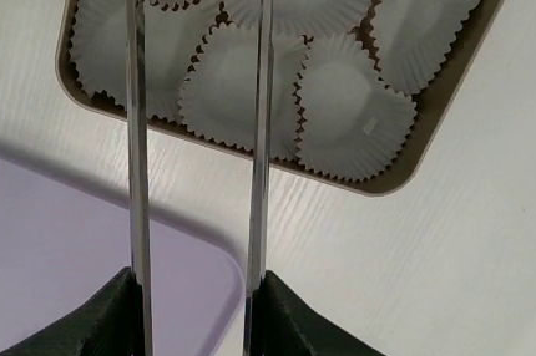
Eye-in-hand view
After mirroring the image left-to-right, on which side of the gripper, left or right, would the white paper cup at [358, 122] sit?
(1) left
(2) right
(1)

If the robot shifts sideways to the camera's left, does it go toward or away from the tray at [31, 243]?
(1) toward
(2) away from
(1)

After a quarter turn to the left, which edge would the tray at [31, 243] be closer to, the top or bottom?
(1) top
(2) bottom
(2)

